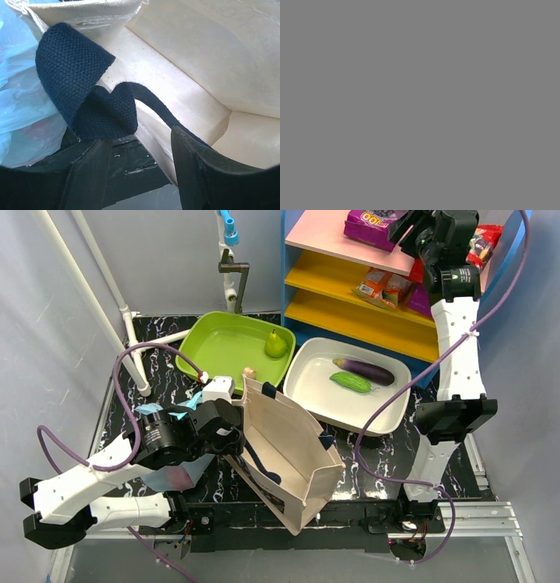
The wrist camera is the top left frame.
my fingertips and the folded navy handle at x=80, y=87: how far apart? -> Roughly 6.5 cm
